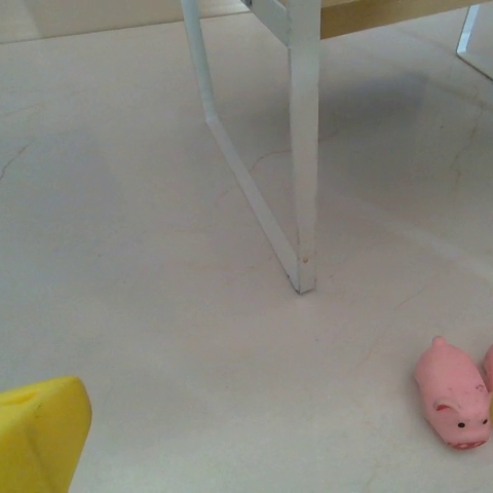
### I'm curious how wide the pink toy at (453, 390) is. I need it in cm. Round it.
3

